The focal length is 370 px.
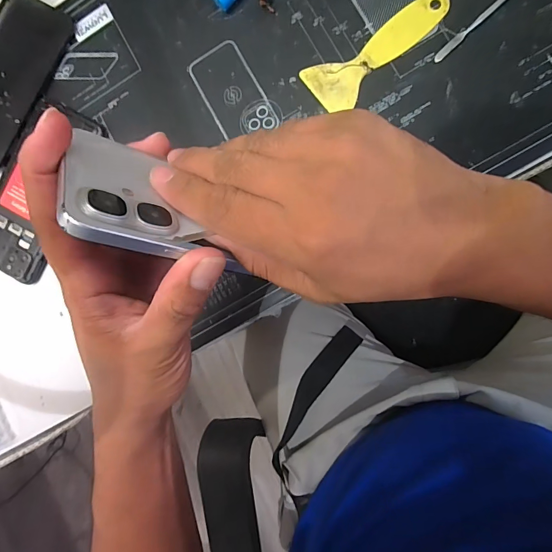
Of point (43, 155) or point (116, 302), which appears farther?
point (116, 302)

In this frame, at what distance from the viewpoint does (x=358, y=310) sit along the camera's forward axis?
0.549 meters

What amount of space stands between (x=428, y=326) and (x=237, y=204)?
46.4cm

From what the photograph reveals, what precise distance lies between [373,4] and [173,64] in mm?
176

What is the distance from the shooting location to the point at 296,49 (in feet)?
0.981

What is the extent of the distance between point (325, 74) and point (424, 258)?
21.0 cm

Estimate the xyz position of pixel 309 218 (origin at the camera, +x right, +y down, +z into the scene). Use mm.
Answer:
(14, -22, 141)

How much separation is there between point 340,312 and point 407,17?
0.356 metres

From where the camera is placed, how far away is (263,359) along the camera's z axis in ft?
1.622

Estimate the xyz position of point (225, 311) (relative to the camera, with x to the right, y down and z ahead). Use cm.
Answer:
(-4.0, 2.8, 30.8)

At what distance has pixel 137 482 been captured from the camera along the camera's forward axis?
0.774 feet

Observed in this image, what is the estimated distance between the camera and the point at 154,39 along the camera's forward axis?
0.327 meters

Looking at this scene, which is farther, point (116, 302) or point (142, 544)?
point (142, 544)

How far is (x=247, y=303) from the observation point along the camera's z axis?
304mm

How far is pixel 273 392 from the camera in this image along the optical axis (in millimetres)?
478

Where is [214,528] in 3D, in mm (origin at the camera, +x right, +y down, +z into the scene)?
(-63, 267, 410)

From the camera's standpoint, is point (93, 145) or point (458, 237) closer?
point (458, 237)

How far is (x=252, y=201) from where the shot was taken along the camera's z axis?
0.506 feet

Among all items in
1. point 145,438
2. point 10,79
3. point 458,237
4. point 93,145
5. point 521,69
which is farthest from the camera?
point 10,79

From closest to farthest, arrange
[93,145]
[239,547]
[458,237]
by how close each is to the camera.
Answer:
1. [458,237]
2. [93,145]
3. [239,547]

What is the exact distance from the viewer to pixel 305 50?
0.297 meters

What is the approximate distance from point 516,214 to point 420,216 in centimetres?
4.6

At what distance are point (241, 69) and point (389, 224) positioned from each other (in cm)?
23.8
